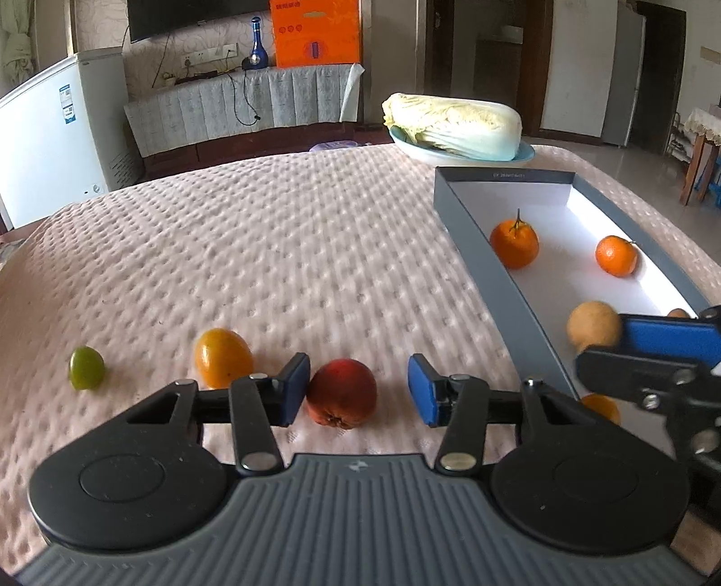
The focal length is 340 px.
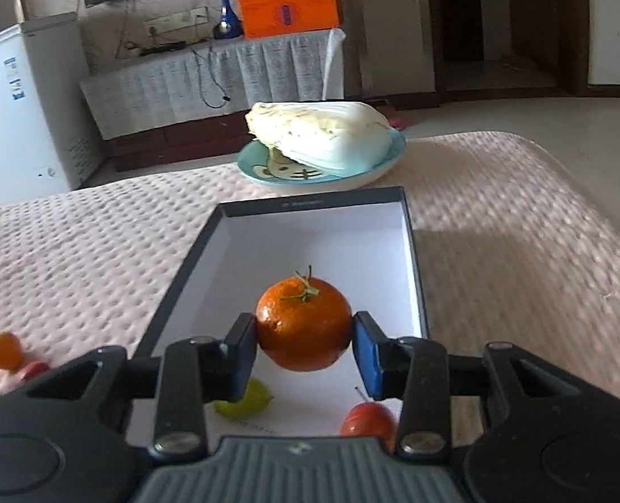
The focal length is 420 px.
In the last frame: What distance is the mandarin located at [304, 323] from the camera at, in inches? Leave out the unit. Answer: 5
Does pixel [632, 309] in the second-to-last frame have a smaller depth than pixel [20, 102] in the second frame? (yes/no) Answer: Yes
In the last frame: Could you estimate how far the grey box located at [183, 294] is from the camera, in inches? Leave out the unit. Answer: 12
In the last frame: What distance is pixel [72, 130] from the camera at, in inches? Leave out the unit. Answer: 69
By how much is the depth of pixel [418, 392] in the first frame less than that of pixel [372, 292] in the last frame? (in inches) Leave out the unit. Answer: 8
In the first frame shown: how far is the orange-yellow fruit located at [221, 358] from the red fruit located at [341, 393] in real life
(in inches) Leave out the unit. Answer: 3
